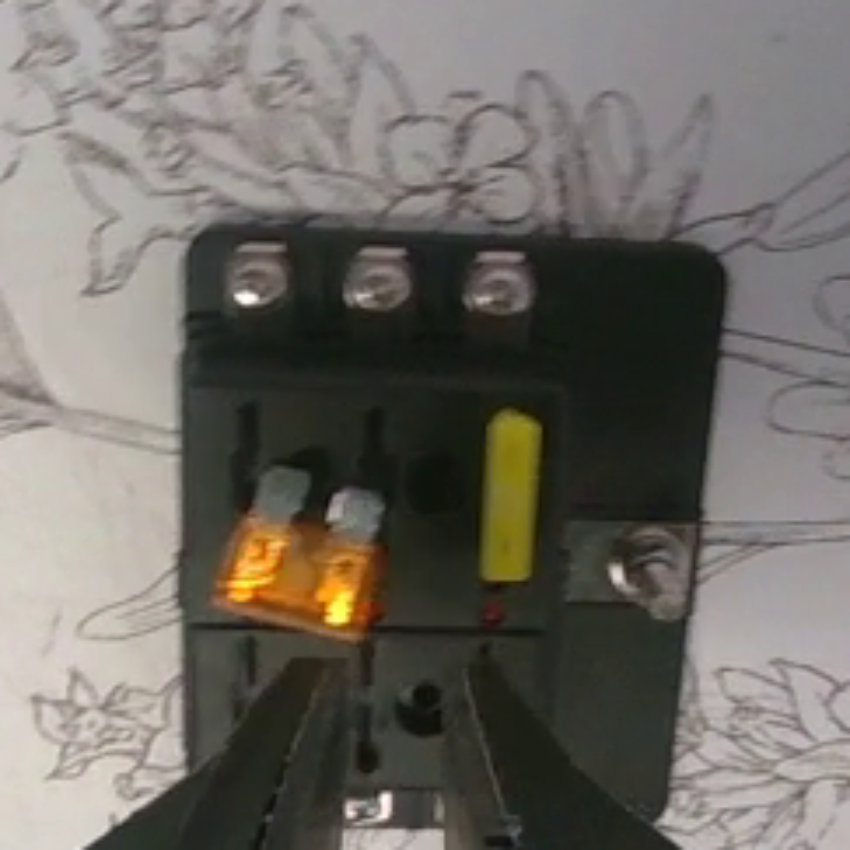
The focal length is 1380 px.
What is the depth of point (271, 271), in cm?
16.8
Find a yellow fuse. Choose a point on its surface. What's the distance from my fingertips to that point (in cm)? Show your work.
Where the fingertips would meet: pixel (360, 692), depth ≈ 14.9 cm
Yellow fuse: pixel (515, 438), depth ≈ 16.2 cm
Ahead = object depth − fingertip depth = 16.2 − 14.9 = 1.3 cm
Right of the fingertips ≈ 1.8 cm
Down from the fingertips ≈ -2.8 cm
Straight-line distance = √(ahead² + right² + down²) = √(1.3² + 1.8² + (-2.8)²) = 3.6 cm
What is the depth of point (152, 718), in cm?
19.9
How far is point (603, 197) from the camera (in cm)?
17.8
